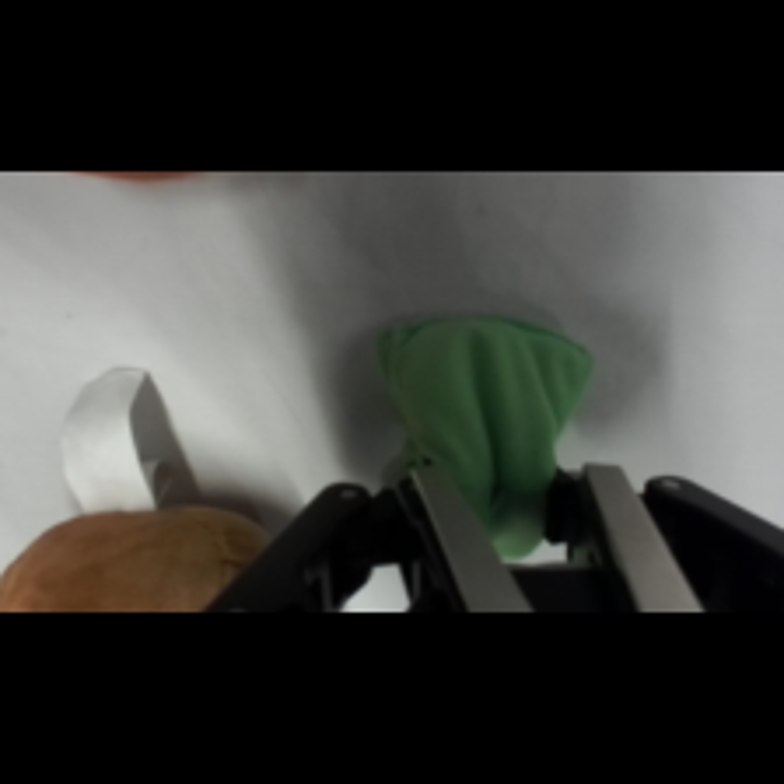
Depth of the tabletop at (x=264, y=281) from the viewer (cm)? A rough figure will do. 15
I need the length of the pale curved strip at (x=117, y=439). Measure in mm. 49
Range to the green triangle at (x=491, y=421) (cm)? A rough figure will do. 13
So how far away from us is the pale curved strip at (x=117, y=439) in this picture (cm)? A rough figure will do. 14
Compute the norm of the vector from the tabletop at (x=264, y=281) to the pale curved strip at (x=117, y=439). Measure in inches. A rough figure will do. 3
